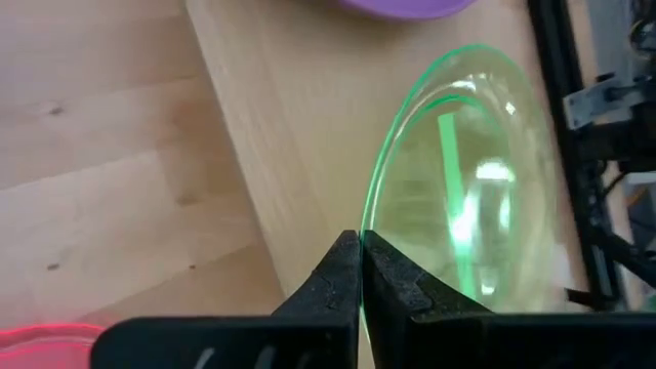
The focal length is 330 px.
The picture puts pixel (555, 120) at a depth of 20.0 inches.
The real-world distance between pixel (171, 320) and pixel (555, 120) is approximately 23.9 inches.
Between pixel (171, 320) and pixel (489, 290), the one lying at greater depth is pixel (489, 290).
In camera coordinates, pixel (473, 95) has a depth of 7.8 inches.
